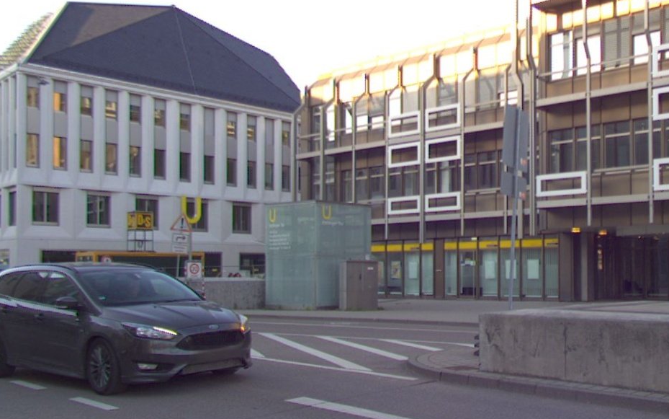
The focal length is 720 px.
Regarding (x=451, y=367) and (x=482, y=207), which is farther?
(x=482, y=207)

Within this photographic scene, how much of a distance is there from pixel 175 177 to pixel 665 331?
4568cm

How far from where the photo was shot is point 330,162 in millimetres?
45834

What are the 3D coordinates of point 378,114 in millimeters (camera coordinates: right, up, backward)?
(2496, 5087, -40086)

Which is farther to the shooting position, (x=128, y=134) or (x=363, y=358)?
(x=128, y=134)

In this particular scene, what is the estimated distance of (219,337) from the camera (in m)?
8.93

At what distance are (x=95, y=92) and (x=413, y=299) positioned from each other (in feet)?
78.0

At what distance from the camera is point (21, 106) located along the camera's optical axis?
44677 mm

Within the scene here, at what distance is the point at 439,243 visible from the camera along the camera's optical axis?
3637 centimetres

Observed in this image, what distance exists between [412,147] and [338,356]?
2583 cm

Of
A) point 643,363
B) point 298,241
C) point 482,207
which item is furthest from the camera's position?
point 482,207

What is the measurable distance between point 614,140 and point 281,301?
15.8 metres

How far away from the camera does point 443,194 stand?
36549 millimetres

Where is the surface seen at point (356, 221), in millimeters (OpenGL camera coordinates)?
(921, -494, -29058)

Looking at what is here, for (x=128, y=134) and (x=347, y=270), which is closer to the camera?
(x=347, y=270)

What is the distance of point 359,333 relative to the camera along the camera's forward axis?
57.7ft

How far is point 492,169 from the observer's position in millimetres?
39490

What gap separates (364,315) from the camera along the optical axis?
25.5 m

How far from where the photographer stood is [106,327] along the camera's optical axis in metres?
8.57

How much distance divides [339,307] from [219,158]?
85.9ft

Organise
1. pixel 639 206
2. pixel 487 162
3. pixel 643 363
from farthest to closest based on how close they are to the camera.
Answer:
pixel 487 162 > pixel 639 206 > pixel 643 363

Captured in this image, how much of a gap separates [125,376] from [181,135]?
4353 centimetres

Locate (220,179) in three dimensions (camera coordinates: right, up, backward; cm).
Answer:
(-765, 196, -5194)
